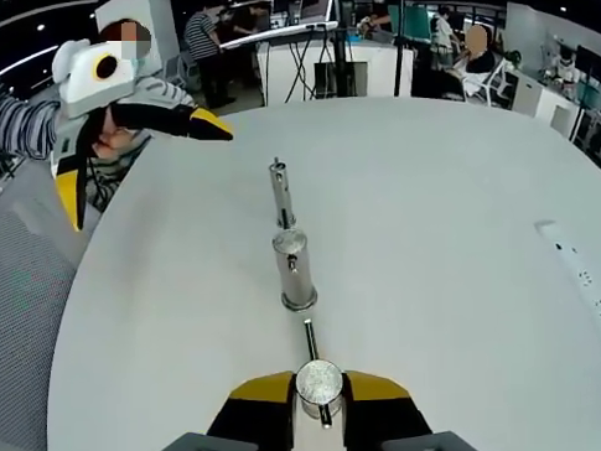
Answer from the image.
### Range to the spot at (117, 262) in centimeters?
24.3

### Please verify whether the lens is less than 33 centimeters from the spot at (207, 120).
Yep.

### What distance is the spot at (148, 170) from the camera at in centimeters?
39.1

### How far does the camera sit from the spot at (269, 270) in centimeters?
21.6

### What's the distance from my viewpoint to the spot at (362, 390) in centimeters?
8.2

### closer one? the spot at (371, 71) / the spot at (233, 399)
spot at (233, 399)

### Between the spot at (269, 270) and the spot at (362, 390), what's the distance in centimeters?
14.5

### How far is the spot at (117, 262) away from the spot at (371, 71) in centimeters?
202.2

